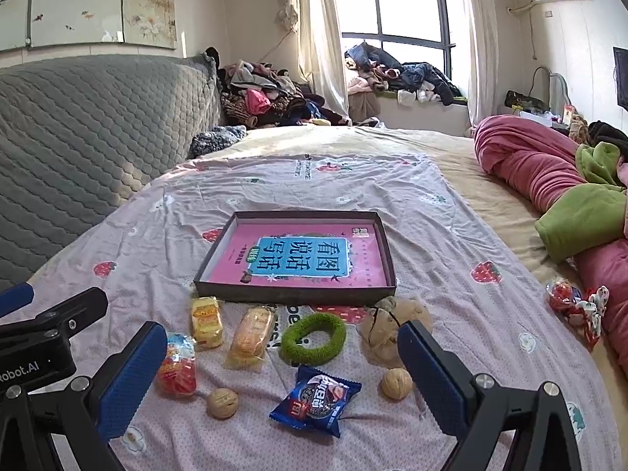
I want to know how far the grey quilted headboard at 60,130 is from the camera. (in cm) 57.1 centimeters
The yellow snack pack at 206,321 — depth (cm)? 34.3 centimeters
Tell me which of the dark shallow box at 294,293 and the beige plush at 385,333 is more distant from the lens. the dark shallow box
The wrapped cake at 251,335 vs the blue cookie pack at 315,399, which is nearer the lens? the blue cookie pack
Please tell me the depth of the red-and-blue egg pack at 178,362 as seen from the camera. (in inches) 10.3 inches
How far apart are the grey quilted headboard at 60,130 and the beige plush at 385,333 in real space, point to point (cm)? 93.4 centimeters
